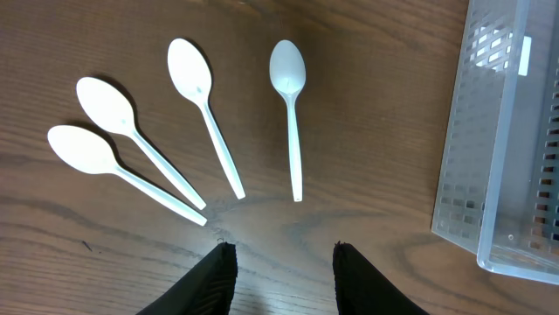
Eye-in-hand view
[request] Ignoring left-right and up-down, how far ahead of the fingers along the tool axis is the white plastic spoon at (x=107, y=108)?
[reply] 20.0 centimeters.
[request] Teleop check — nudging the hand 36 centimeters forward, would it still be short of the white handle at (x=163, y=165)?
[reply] Nope.
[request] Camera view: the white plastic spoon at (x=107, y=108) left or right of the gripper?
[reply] That's left.
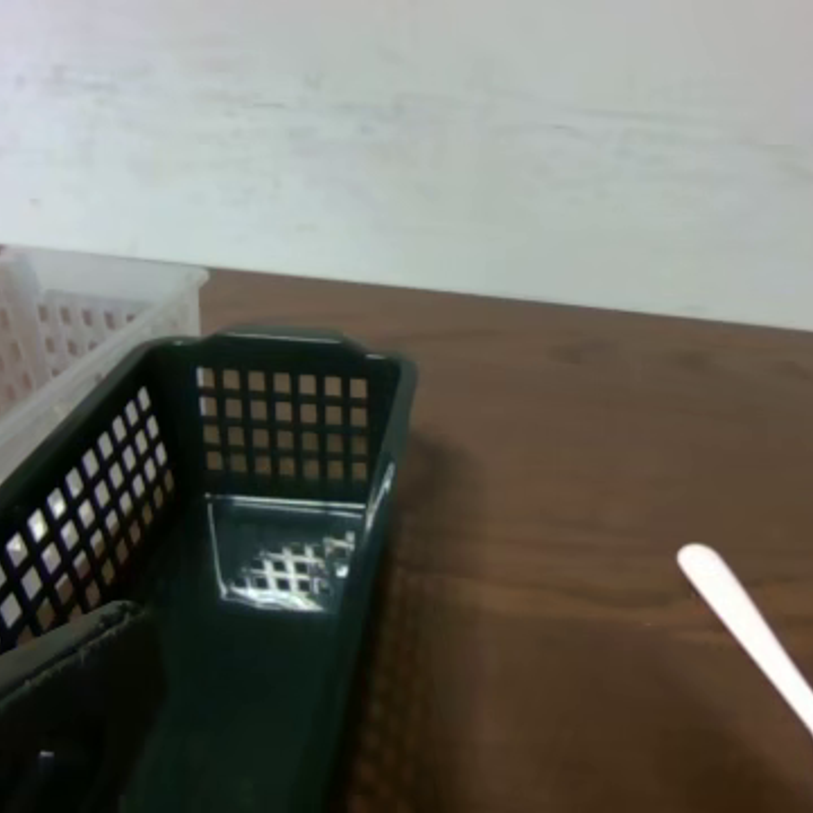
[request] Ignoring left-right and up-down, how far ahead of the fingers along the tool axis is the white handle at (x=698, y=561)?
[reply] 22.3 centimeters.
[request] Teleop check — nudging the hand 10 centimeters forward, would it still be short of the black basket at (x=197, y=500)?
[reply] Yep.
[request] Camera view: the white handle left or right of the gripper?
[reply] That's right.
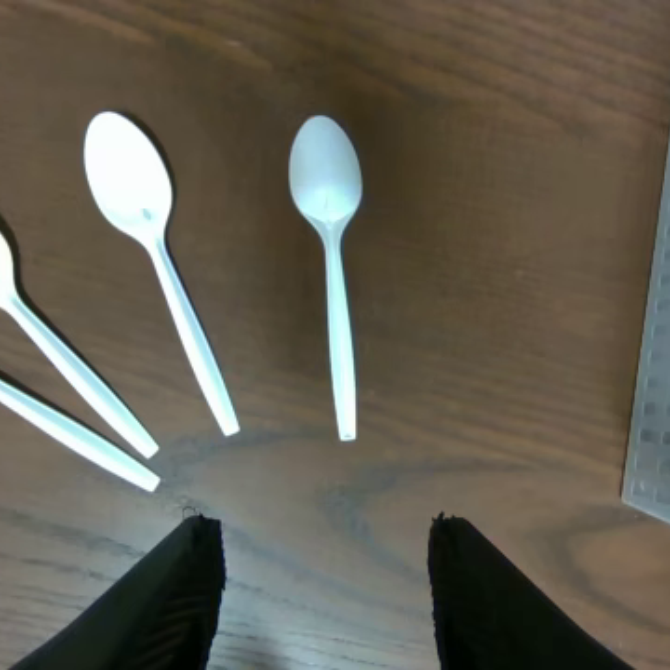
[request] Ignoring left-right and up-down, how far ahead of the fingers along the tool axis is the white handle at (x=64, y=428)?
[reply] 17.1 centimeters.
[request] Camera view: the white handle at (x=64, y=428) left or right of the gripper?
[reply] That's left.
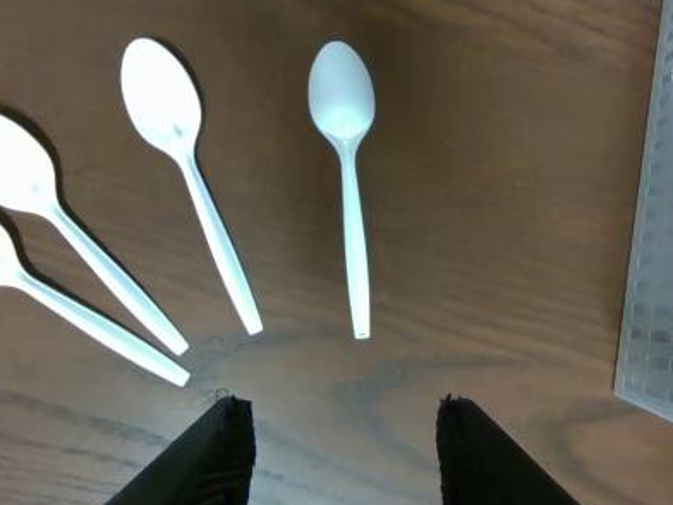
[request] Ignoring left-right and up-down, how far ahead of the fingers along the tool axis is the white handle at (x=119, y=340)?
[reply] 16.7 centimeters.
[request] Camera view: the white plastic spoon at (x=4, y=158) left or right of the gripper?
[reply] That's left.
